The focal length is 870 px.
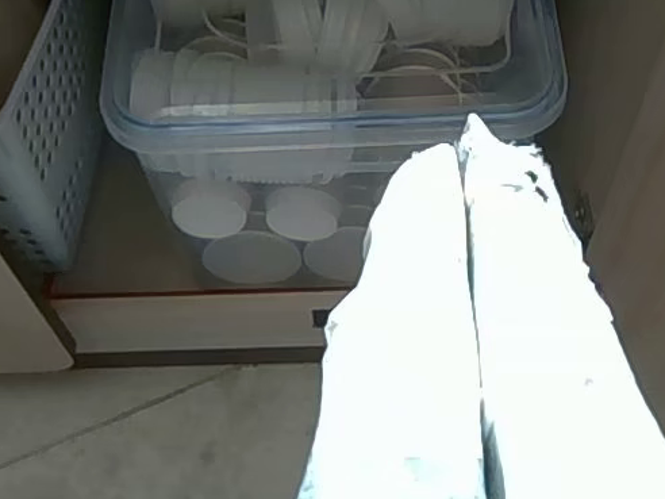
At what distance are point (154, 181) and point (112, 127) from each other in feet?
0.249

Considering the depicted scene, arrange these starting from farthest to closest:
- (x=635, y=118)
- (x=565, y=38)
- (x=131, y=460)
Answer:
(x=131, y=460)
(x=565, y=38)
(x=635, y=118)

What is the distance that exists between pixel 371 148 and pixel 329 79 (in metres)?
0.069

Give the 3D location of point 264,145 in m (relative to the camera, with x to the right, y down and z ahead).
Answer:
(-0.043, -0.067, 0.563)

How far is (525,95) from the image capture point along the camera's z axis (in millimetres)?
550

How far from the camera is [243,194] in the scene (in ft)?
2.143

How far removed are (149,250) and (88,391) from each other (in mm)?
147

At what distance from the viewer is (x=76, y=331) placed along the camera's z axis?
744 mm

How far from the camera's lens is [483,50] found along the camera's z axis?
26.78 inches

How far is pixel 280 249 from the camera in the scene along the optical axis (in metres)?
0.710

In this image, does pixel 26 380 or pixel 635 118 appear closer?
pixel 635 118

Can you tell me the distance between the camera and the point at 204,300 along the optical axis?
0.719 metres

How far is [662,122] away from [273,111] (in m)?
0.243

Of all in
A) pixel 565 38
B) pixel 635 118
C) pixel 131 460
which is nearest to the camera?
pixel 635 118

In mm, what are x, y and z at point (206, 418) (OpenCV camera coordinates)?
(-110, 150, 787)

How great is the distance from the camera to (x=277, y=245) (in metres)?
0.706

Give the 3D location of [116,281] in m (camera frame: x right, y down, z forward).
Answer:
(-0.183, 0.028, 0.762)

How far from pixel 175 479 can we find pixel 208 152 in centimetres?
32.5

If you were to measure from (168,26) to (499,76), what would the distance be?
258mm

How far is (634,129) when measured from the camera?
0.497 meters

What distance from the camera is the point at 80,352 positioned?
2.512ft

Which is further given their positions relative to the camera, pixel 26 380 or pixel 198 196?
pixel 26 380
